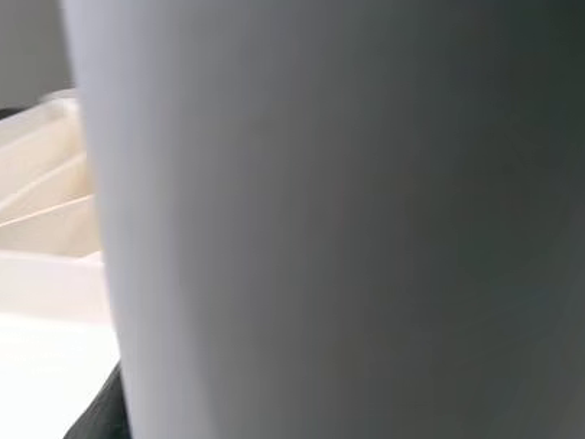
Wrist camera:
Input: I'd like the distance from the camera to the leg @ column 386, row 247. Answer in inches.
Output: about 1.8 inches
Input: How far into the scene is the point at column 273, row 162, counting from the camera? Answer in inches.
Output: about 1.9 inches
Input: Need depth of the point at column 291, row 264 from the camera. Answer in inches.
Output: about 1.9 inches
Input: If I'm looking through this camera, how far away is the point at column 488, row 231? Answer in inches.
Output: about 1.8 inches
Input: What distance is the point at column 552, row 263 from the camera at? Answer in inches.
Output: about 1.9 inches
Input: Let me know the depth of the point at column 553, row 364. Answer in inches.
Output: about 2.0 inches
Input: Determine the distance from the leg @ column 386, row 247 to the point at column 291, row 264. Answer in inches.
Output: about 0.3 inches
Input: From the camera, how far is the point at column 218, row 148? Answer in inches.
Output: about 1.9 inches
